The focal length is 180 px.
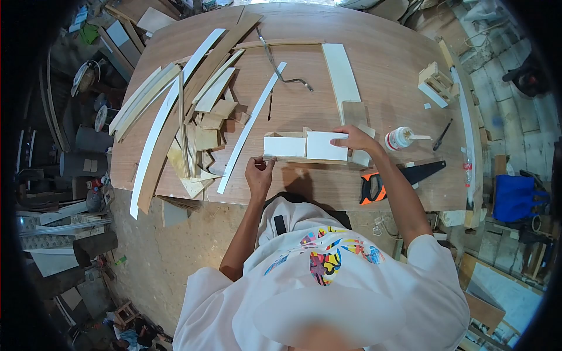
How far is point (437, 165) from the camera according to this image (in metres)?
0.68

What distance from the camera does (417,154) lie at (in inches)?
27.05

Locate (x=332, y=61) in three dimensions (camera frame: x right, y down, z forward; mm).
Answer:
(190, -543, 664)

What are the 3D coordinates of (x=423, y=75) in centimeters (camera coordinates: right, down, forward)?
(68.6, -55.1, 61.4)

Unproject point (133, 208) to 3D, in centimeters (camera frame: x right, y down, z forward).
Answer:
(-85.6, 14.4, 69.3)

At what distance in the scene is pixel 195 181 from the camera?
668mm

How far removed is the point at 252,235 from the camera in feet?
1.46

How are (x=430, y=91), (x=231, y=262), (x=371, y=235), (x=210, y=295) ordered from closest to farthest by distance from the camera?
(x=210, y=295)
(x=231, y=262)
(x=430, y=91)
(x=371, y=235)

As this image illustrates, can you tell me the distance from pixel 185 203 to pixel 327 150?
4.330 feet

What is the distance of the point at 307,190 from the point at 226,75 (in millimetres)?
615

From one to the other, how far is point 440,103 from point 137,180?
5.446 feet

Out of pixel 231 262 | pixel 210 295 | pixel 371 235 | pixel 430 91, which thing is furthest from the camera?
pixel 371 235

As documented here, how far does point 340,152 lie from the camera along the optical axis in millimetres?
509

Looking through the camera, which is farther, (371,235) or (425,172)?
(371,235)

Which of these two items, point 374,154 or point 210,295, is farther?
point 374,154

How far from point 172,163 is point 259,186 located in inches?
19.90

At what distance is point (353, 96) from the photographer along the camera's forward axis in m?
0.66

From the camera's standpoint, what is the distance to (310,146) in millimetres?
511

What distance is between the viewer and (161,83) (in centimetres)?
66.0

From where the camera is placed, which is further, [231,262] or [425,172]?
[425,172]

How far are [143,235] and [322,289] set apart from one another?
216.1 centimetres

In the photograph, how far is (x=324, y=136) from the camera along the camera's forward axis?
0.50 meters

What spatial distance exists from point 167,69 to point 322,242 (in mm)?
1062
